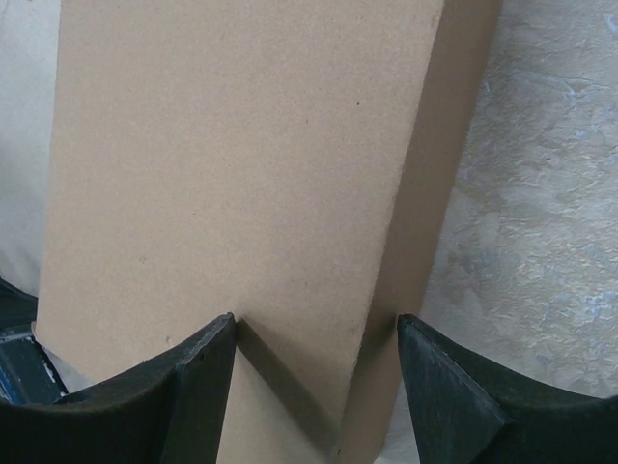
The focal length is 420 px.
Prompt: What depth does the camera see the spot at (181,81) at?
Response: 16 centimeters.

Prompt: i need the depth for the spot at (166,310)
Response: 17 centimeters.

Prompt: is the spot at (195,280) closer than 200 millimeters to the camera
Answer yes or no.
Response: Yes.

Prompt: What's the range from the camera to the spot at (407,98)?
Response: 12 centimeters.

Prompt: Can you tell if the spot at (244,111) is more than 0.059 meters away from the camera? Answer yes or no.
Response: Yes.

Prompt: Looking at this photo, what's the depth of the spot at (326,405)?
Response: 14 centimeters.

